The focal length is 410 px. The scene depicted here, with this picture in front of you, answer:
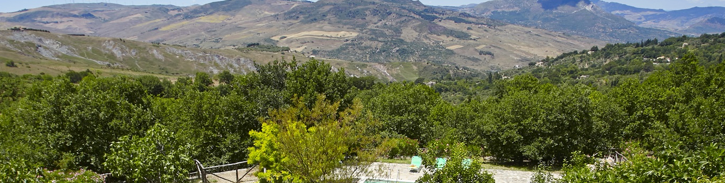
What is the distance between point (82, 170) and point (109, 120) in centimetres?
452

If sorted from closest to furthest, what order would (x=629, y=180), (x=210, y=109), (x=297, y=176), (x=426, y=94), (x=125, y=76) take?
(x=629, y=180) < (x=297, y=176) < (x=210, y=109) < (x=125, y=76) < (x=426, y=94)

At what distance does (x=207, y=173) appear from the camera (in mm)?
20018

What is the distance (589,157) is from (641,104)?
1228 cm

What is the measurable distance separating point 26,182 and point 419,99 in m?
26.3

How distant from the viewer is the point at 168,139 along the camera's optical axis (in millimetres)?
16773

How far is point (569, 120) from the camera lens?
21.6 metres

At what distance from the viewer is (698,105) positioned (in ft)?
54.9

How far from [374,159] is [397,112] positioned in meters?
15.0

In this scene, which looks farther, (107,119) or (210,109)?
(210,109)

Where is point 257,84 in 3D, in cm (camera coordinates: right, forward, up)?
(-702, 2682, 49)

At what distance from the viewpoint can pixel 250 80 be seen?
27.0 m

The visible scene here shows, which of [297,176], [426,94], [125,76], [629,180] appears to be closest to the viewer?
[629,180]

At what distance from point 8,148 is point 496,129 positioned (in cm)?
2287

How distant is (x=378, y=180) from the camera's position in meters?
19.8

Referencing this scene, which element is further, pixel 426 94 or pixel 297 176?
pixel 426 94

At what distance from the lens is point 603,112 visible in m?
22.7

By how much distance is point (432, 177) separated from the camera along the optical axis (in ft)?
41.4

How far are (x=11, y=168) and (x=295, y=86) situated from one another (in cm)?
1628

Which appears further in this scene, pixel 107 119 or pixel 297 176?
pixel 107 119

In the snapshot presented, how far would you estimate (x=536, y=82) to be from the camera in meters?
44.3

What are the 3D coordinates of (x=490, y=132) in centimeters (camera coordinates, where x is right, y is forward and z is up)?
(718, 2334, -235)

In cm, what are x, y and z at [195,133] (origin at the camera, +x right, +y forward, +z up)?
(-972, 2323, -244)
